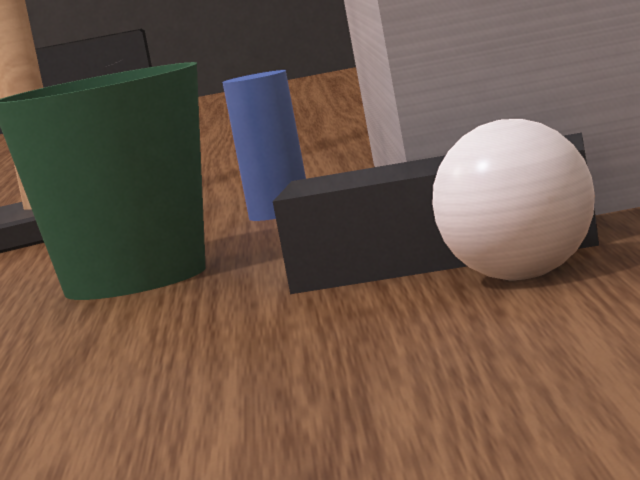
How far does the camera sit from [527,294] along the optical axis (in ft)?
2.065

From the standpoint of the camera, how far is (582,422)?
0.466 m

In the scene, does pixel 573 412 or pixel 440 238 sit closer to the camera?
pixel 573 412

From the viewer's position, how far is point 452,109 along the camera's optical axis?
2.455 ft

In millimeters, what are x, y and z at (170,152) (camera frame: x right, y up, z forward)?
(-62, 36, 771)

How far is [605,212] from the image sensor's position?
757mm

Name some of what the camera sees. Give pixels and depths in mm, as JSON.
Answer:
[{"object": "cylinder", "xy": [264, 138], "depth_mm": 908}]

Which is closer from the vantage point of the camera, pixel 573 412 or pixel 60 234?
pixel 573 412

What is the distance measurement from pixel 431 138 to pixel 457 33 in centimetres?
4.3

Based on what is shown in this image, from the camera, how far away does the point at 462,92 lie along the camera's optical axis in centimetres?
74.7

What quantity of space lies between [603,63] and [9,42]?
381 millimetres

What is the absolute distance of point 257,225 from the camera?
0.904 metres

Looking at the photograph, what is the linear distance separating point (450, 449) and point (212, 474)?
6.4 cm

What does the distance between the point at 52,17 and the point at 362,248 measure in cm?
393.5

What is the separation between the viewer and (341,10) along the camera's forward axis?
13.321 ft

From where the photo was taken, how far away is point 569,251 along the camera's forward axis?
0.641 metres

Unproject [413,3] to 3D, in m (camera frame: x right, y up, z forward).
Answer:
(0.037, 0.095, 0.741)

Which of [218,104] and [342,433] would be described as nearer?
[342,433]
